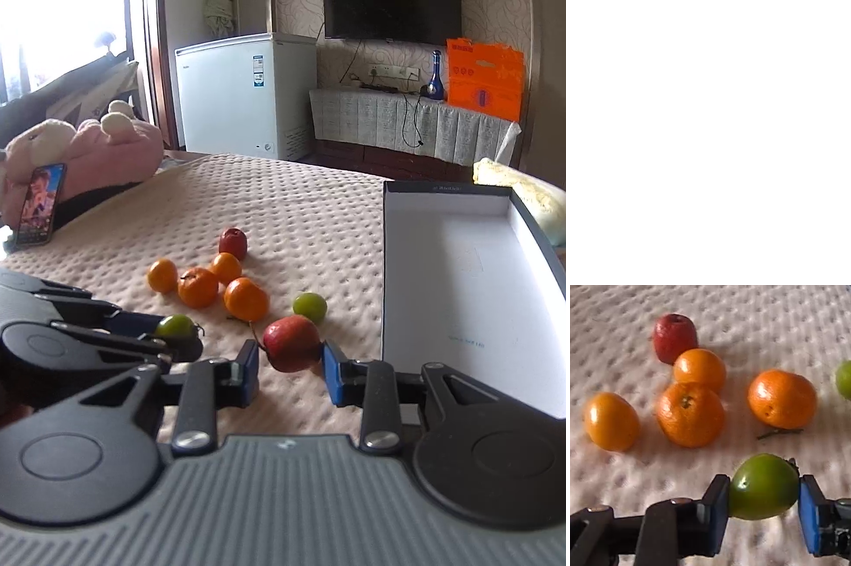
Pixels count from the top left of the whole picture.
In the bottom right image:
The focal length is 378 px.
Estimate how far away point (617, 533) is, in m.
0.090
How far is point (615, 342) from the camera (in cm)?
29.0
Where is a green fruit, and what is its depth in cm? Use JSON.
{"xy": [762, 486], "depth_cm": 14.0}
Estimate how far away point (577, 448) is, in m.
0.210
